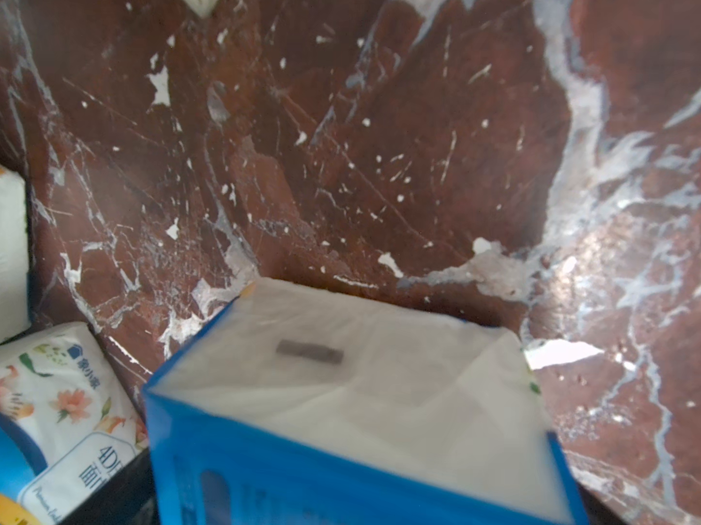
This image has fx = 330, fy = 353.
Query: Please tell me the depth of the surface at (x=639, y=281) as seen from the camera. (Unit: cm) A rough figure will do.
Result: Around 10 cm.
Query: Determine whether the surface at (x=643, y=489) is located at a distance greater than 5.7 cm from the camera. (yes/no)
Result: Yes.
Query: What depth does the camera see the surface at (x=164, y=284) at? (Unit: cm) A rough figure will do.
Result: Around 15 cm.
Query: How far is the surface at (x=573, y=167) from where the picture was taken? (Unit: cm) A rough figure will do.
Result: Around 9 cm.
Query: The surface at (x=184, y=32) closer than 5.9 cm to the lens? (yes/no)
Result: No.
